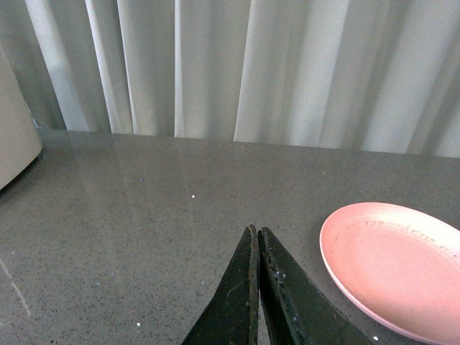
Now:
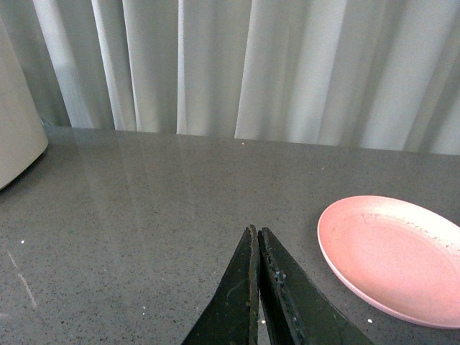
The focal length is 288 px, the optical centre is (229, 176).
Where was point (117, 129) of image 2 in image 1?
[113, 131]
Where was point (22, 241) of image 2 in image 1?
[13, 252]
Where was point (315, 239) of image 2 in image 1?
[317, 249]
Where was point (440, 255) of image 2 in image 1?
[448, 266]
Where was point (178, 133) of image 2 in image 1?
[176, 136]
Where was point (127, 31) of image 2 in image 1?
[122, 32]
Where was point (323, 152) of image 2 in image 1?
[324, 155]
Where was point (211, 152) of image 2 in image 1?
[210, 155]
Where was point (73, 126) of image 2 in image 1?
[68, 129]
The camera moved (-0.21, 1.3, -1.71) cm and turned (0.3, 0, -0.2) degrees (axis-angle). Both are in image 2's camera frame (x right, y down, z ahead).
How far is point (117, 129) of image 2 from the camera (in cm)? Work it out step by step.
Same point in image 1: (113, 131)
Lens distortion: small
Without the rotation = (113, 131) rotated by (-0.3, 0, 0.2) degrees = (113, 132)
Parallax in x = 113 - 117 = -4 px, too small to triangulate
Estimated depth ≈ 80.4 cm
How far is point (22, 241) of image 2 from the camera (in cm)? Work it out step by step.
Same point in image 1: (13, 252)
Lens distortion: small
Without the rotation = (13, 252) rotated by (-0.3, 0, 0.2) degrees = (12, 253)
Parallax in y = 253 - 241 = 12 px
Pixels from centre = 253 - 176 = 77 px
Depth = (focal length * move down - pixels from centre * move ahead) / parallax = (288 * 1.3 - 77 * (-1.71)) / 12 = (374.4 - (-131.67)) / 12 = 506.07 / 12 = 42.2 cm
